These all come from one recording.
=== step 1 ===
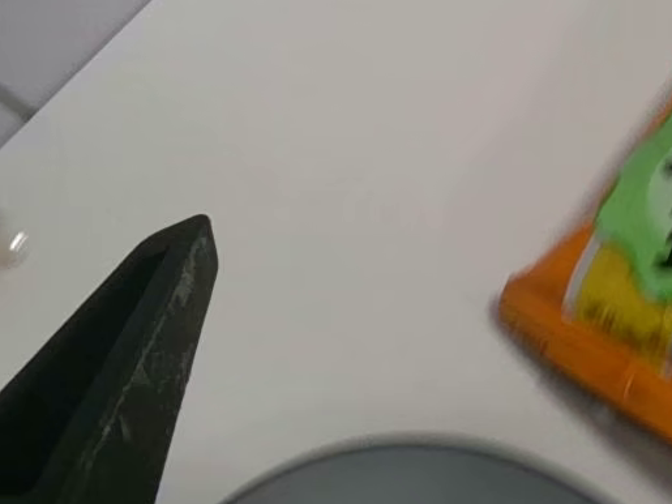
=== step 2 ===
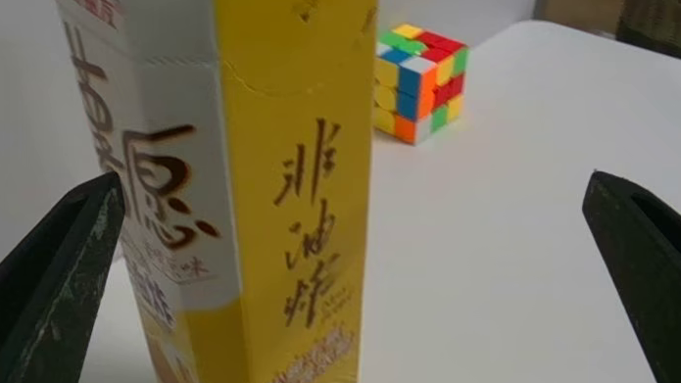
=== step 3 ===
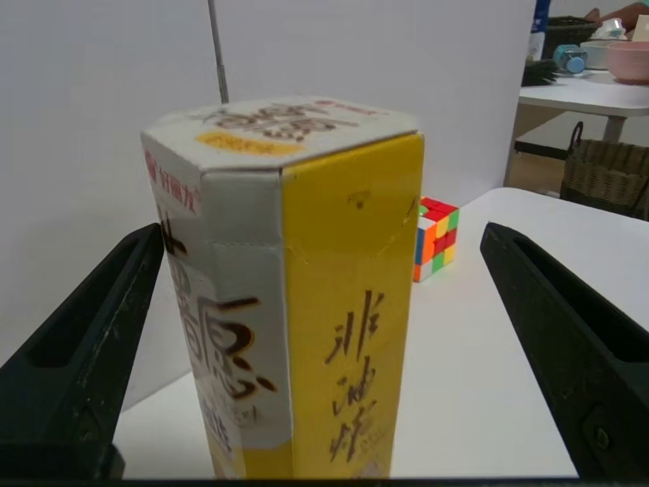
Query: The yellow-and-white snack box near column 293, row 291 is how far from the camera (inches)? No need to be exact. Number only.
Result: 4
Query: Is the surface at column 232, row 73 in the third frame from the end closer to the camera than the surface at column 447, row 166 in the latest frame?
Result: Yes
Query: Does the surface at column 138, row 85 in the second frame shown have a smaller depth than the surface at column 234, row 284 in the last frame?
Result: No
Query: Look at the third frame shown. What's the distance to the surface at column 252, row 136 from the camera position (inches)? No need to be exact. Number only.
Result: 4
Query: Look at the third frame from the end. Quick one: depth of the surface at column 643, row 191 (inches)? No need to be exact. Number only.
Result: 10
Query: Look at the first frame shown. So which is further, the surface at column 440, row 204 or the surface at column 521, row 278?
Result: surface at column 440, row 204
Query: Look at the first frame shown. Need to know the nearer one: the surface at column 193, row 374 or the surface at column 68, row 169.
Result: surface at column 193, row 374
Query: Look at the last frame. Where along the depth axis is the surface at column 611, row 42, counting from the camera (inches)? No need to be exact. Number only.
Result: 49
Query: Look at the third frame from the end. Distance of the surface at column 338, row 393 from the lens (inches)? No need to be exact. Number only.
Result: 13
